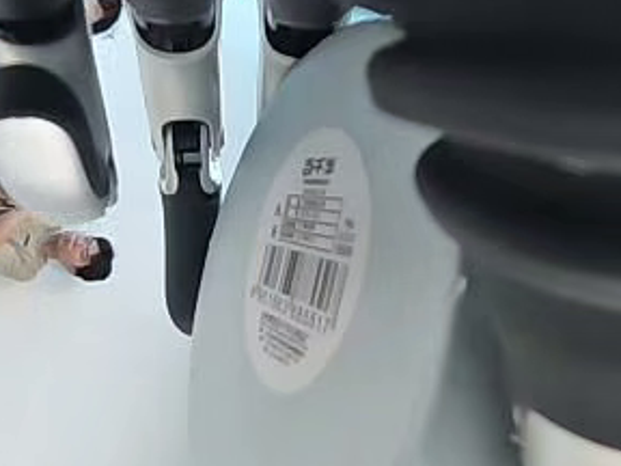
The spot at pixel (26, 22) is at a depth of 0.10 m.
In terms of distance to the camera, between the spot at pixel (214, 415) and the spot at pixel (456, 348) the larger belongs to the spot at pixel (214, 415).
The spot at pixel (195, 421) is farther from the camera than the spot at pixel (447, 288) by 0.05 m.
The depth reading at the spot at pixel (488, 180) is 0.06 m.
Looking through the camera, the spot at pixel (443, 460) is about 0.08 m away.
